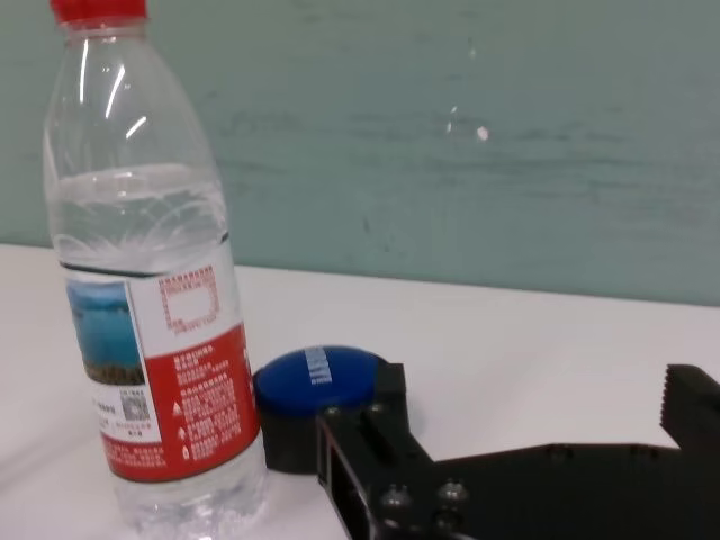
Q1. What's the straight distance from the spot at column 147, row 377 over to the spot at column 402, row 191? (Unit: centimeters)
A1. 34.1

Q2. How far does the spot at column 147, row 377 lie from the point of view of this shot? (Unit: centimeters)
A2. 25.4

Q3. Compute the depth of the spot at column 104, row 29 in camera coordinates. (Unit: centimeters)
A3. 23.8

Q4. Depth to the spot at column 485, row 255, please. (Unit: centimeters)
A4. 54.5

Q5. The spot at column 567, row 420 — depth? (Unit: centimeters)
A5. 35.8

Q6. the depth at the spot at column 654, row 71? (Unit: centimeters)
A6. 44.7

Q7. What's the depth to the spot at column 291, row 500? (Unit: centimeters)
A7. 31.2

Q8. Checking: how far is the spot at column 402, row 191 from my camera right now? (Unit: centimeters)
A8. 55.9

